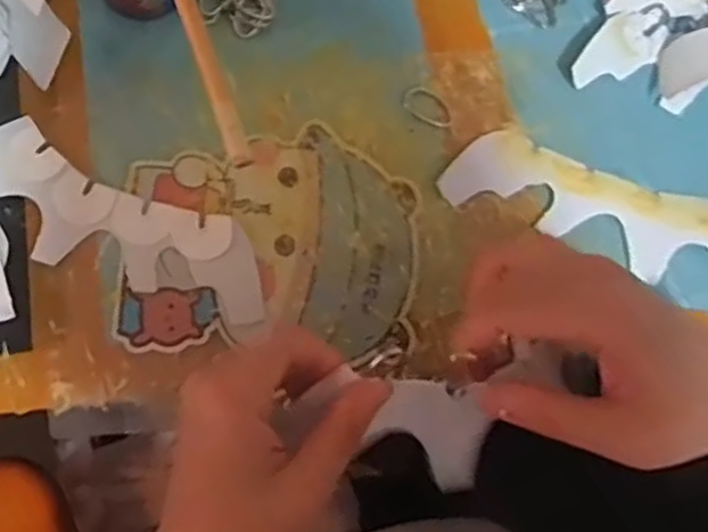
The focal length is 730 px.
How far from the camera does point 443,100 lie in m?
0.47

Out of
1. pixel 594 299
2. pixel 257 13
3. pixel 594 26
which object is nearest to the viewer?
pixel 594 299

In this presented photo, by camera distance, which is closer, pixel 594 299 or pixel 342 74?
pixel 594 299

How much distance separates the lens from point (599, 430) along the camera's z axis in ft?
1.08

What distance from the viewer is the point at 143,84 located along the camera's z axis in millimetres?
439

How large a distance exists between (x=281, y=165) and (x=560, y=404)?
20.4cm

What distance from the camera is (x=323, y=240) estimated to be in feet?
1.47

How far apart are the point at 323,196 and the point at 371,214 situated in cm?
3.0

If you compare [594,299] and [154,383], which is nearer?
[594,299]

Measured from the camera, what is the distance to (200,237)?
0.43 m

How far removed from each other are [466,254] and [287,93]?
0.14m

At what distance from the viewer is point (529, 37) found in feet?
1.64

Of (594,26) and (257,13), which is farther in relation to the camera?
(594,26)

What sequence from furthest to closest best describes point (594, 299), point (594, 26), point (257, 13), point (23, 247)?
1. point (594, 26)
2. point (257, 13)
3. point (23, 247)
4. point (594, 299)

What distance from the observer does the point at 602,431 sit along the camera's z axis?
33.1 centimetres

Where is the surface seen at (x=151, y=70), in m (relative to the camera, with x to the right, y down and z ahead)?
(-0.129, -0.125, 0.441)

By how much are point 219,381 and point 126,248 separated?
0.474 feet

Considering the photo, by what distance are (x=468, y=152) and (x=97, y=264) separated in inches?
9.32

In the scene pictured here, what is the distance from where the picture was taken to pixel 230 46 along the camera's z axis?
455 mm

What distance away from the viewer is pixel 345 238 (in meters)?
0.45

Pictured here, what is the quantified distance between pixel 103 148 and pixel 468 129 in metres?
0.23

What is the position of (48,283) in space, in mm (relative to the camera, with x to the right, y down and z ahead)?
(-181, 11, 411)

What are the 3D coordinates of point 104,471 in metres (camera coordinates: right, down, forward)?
(-0.190, 0.154, 0.551)
